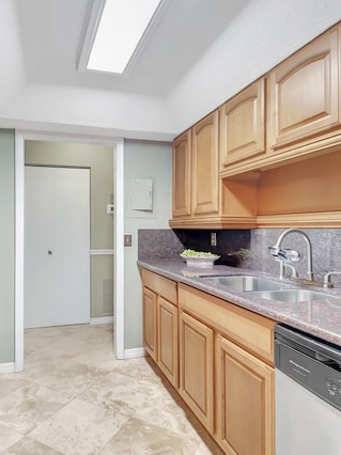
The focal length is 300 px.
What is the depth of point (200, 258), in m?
2.47
